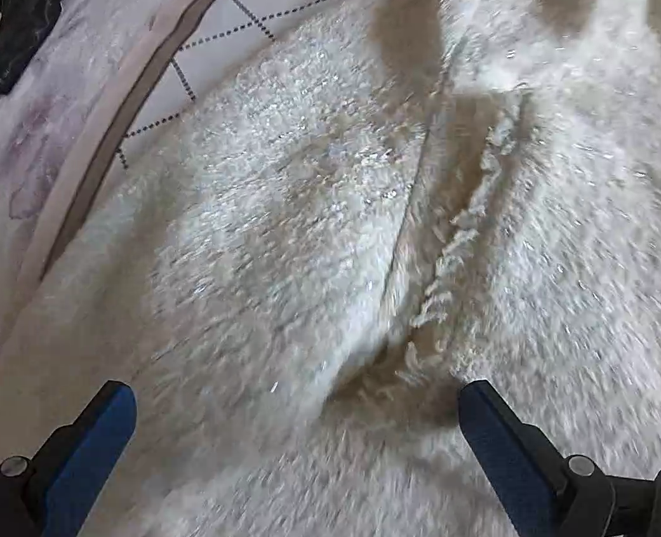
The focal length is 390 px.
Q1. how much behind the spot at column 72, row 435 is the spot at column 506, row 189
Answer in a sentence.
A1. Depth difference is 49 mm.

Q2. Which is farther out, the spot at column 556, row 301 or the spot at column 289, row 162? Tell me briefly.
A2. The spot at column 289, row 162.

Q3. Report the point-to-point distance between the spot at column 556, row 301 and the white fluffy garment @ column 357, row 232. Tell me briefly.
A3. Around 72 mm.

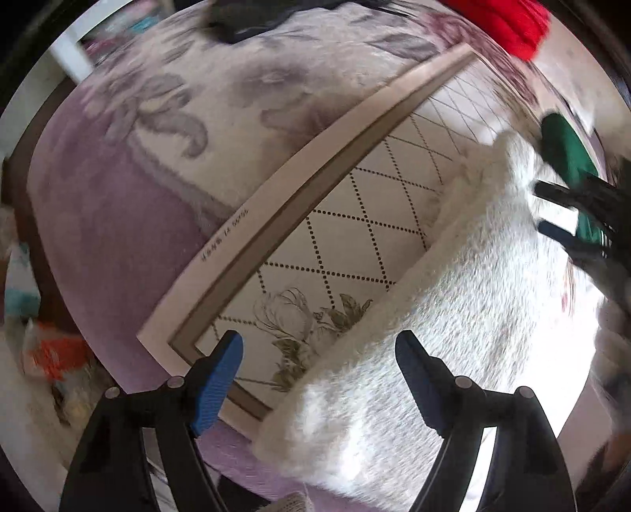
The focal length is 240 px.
Q4. Which is farther out, the white fuzzy sweater @ column 454, row 315 or the spot at column 288, row 140? Tell me briefly.
A4. The spot at column 288, row 140.

Q5. Report the point-to-point distance between the white fuzzy sweater @ column 454, row 315 and the spot at column 288, row 140. Tell me briefly.
A5. Around 245 mm.

